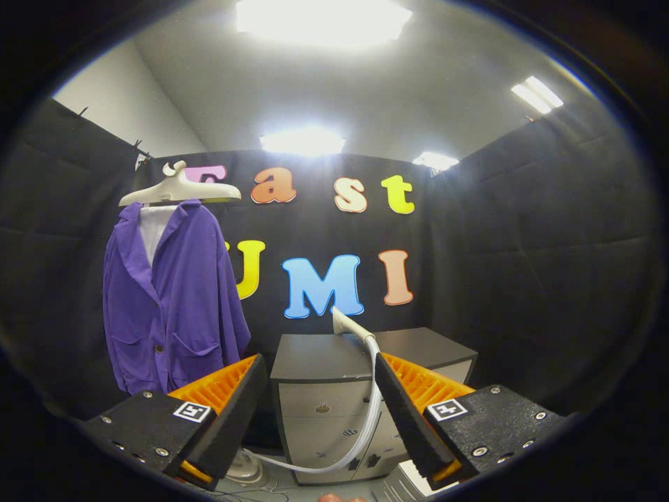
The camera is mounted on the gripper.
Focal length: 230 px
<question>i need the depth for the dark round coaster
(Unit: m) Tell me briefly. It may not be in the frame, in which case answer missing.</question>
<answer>missing</answer>
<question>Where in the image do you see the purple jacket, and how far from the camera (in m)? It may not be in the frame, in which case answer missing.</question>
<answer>(173, 300), 0.39 m</answer>
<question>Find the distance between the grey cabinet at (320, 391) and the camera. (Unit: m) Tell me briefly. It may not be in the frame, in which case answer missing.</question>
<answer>Its depth is about 0.39 m.</answer>
